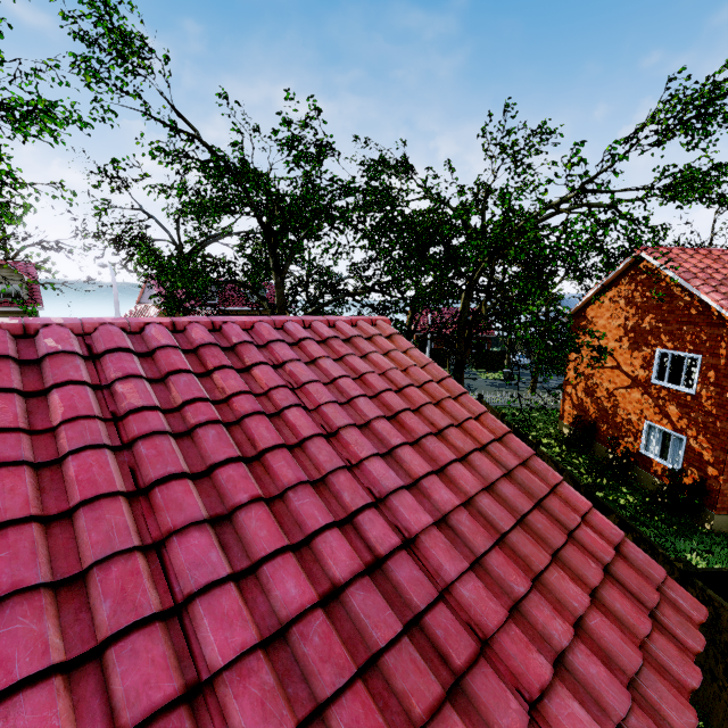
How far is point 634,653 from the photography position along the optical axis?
349cm

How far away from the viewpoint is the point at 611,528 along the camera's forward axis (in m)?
4.95

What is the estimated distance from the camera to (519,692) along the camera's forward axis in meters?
2.91

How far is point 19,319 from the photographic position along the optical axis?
12.9 feet

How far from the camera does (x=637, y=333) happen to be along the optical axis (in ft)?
51.9

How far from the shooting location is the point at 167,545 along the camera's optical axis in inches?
108

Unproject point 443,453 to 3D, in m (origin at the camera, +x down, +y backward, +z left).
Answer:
(1.18, -4.79, -1.04)

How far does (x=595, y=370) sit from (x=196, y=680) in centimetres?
2089

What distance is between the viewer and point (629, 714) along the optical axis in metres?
3.04

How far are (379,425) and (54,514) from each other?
325 centimetres

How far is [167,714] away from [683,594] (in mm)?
5647

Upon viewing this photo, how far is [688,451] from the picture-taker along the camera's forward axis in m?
13.1

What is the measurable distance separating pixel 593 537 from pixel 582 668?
180cm

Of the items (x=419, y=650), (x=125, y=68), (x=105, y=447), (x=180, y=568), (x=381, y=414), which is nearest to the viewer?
(x=180, y=568)

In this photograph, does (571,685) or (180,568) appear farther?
(571,685)

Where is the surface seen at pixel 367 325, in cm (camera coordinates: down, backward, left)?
(-75, -716, -8)

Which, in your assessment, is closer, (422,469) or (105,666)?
(105,666)

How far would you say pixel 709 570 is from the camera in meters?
7.15

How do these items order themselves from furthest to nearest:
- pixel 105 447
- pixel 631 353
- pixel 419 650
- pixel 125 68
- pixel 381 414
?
pixel 631 353
pixel 125 68
pixel 381 414
pixel 105 447
pixel 419 650

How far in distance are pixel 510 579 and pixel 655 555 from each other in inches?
262

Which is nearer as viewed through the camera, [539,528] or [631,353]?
[539,528]

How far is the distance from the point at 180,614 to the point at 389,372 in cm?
419

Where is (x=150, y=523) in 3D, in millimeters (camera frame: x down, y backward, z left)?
(1239, -2822, 1654)
